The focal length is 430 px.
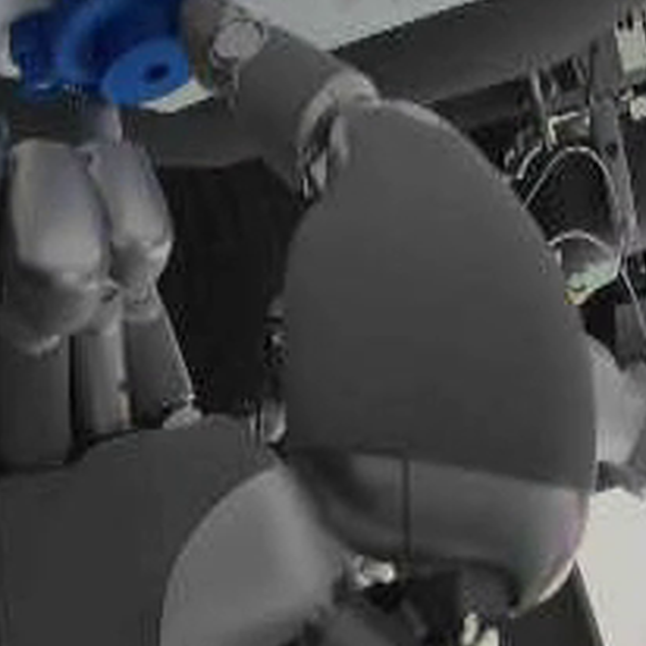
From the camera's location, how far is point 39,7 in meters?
0.094

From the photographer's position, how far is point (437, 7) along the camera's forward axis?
20.4cm

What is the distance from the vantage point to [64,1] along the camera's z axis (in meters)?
0.083

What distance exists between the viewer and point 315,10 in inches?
6.82

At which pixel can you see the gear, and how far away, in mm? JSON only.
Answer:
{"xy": [114, 10], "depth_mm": 89}
